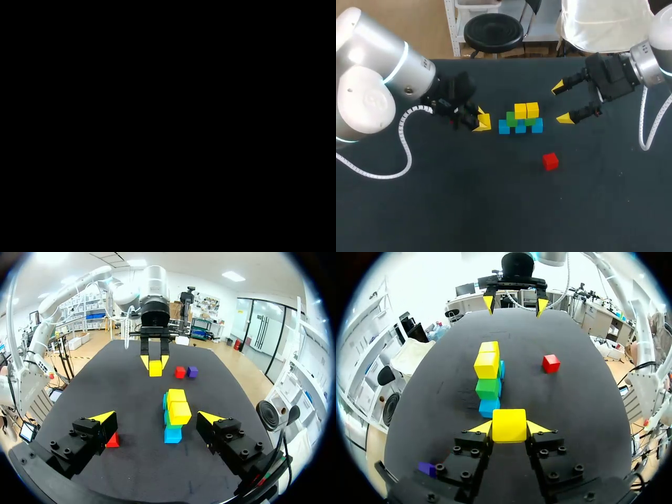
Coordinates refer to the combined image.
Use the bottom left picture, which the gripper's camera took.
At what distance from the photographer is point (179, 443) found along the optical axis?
20.1 centimetres

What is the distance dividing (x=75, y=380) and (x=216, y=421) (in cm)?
42.5

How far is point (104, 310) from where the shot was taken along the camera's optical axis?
3.306 m

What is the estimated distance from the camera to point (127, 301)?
284mm

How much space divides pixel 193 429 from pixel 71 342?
3.165 m

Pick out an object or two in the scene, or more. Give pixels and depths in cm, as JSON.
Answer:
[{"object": "purple cube", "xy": [192, 371], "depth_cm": 39.7}]

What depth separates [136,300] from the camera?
0.294m

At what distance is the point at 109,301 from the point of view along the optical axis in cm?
311.9

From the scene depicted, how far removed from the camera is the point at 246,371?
2.119 m

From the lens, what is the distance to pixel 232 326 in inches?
145.91

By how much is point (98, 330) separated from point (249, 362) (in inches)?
215.40

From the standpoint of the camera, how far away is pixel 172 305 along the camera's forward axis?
10.698ft

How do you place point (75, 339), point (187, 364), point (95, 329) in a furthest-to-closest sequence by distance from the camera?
point (95, 329) > point (75, 339) > point (187, 364)

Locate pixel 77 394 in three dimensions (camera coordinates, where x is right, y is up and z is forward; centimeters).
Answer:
(-25.7, -6.2, 26.8)

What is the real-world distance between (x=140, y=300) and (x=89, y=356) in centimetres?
222.2

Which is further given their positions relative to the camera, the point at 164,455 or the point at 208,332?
the point at 208,332

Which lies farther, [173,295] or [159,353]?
[173,295]

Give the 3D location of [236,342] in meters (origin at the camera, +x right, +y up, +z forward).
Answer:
(2.916, 1.258, 3.427)
